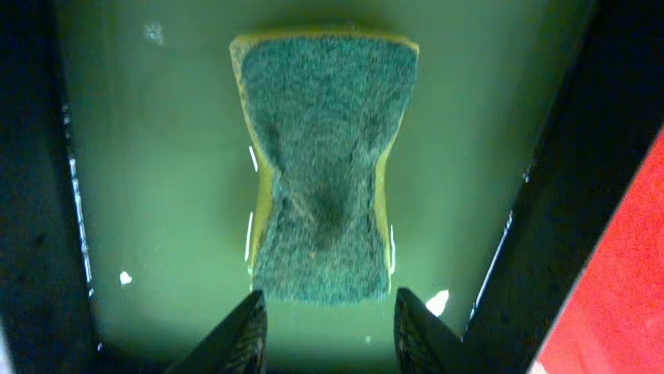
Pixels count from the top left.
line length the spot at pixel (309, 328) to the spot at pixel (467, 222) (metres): 0.088
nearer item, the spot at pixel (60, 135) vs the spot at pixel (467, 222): spot at pixel (60, 135)
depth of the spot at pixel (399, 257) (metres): 0.147
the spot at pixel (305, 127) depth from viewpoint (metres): 0.098
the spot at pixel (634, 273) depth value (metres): 0.158
